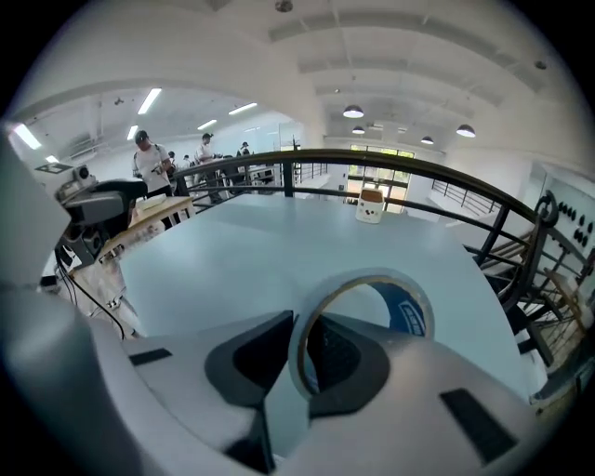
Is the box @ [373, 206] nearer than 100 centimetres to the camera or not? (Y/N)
Y

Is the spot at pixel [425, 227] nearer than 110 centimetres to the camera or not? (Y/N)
Y

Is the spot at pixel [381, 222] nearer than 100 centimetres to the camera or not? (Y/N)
Y

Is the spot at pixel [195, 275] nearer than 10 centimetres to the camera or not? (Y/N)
N

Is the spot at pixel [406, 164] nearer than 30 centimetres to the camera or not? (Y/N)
N

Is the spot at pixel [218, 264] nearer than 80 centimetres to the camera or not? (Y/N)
Y

